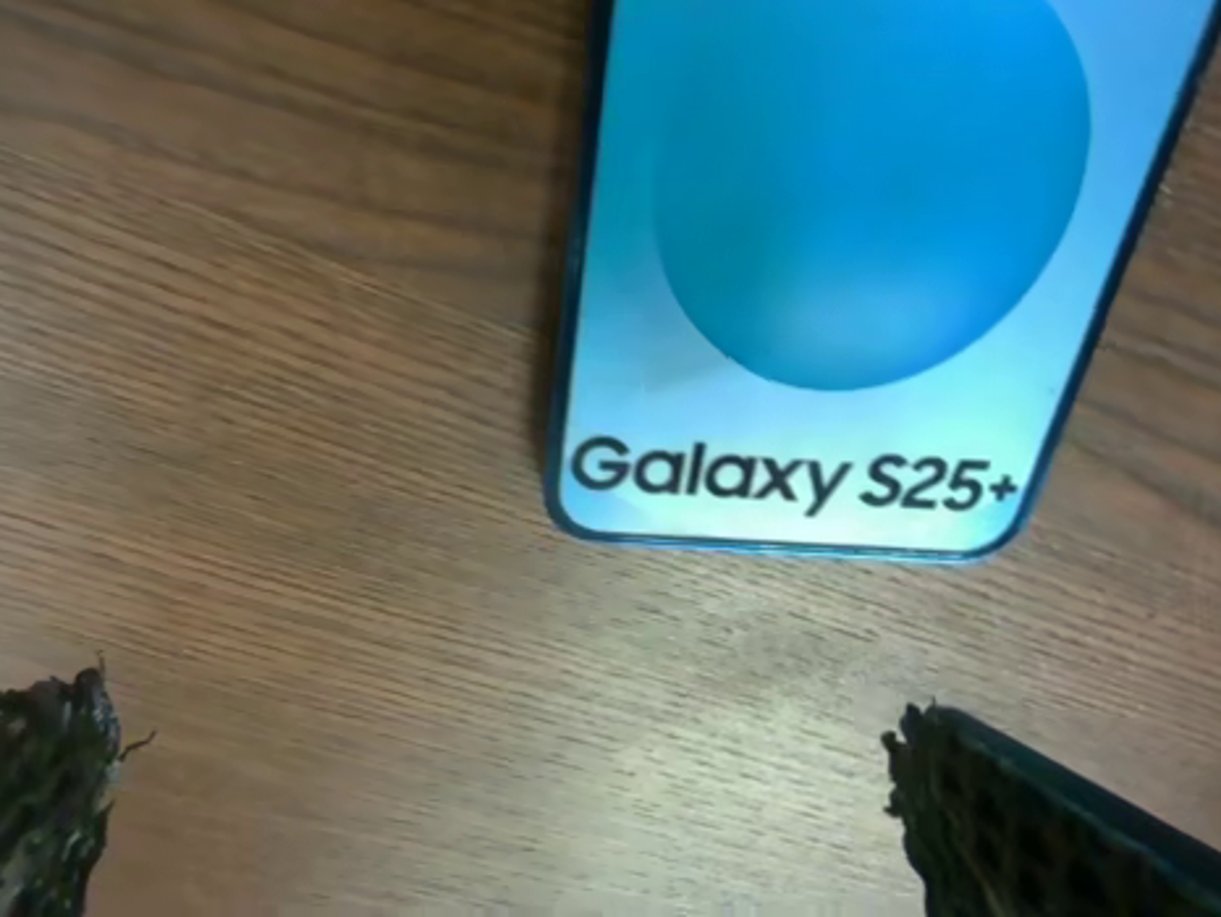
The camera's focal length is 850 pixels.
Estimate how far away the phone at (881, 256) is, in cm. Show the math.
Actual span ≈ 7.6 cm
Edges: (571, 240), (1123, 269)
Span in pixels = sqrt((1123 - 571)^2 + (269 - 240)^2) = 553 px
Depth = focal length * actual span / span in pixels = 850 * 7.6 / 553 = 11.7 cm
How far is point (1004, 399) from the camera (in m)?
0.123
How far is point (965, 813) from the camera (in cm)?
8.8
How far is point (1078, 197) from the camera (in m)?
0.111
